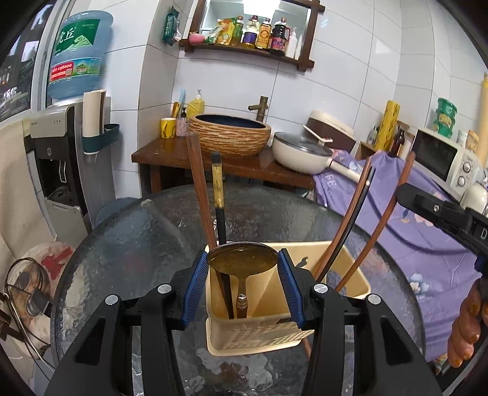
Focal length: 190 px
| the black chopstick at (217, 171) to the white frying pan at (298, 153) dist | 0.66 m. |
